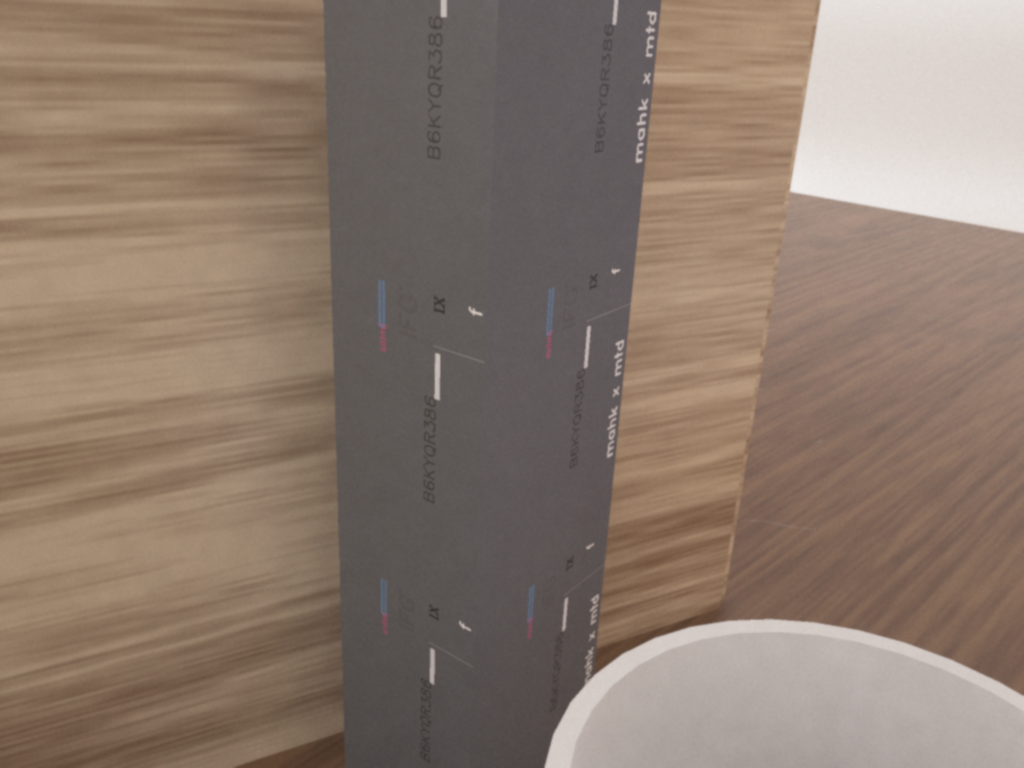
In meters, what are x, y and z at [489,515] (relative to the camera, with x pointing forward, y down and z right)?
(0.166, 0.024, -0.004)

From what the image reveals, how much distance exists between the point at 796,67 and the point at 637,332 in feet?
0.267

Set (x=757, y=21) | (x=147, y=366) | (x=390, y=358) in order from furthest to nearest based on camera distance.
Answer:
(x=757, y=21), (x=147, y=366), (x=390, y=358)

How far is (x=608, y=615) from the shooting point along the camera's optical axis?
28.4cm

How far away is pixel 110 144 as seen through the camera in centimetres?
17.1

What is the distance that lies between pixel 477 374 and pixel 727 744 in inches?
2.84

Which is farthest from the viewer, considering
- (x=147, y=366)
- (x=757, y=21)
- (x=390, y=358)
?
(x=757, y=21)

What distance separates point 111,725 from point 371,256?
13.4cm

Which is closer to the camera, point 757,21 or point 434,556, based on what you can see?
point 434,556

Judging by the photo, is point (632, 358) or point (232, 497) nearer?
point (232, 497)

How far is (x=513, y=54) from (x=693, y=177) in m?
0.112

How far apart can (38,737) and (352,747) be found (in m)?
0.070

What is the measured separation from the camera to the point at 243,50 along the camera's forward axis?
0.176 metres

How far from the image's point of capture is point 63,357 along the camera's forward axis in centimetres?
18.0

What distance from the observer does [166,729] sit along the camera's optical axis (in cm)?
22.2

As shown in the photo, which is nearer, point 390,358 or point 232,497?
point 390,358

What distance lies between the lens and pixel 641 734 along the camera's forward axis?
0.137 meters

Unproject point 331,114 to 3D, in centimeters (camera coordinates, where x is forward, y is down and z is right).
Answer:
(15.8, -4.7, -3.1)

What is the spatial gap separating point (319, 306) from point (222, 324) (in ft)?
0.069

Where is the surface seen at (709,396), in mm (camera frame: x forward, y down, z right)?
(271, 4, 59)

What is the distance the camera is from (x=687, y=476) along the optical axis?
278mm

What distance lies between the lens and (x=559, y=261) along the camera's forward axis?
0.162 metres

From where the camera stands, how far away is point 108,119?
169 mm
